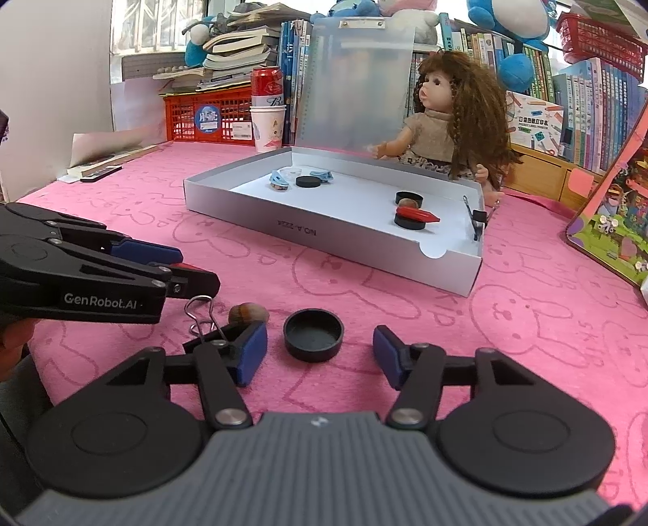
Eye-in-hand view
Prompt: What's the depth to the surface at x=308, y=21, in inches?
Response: 21.4 in

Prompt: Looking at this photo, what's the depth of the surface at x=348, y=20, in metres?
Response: 0.481 m

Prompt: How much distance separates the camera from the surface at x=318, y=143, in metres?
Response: 0.597 m

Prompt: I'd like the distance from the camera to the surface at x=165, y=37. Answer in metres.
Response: 1.235 m

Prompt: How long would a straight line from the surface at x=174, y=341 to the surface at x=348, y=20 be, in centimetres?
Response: 64.5 cm

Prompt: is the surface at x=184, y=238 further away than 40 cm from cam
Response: no

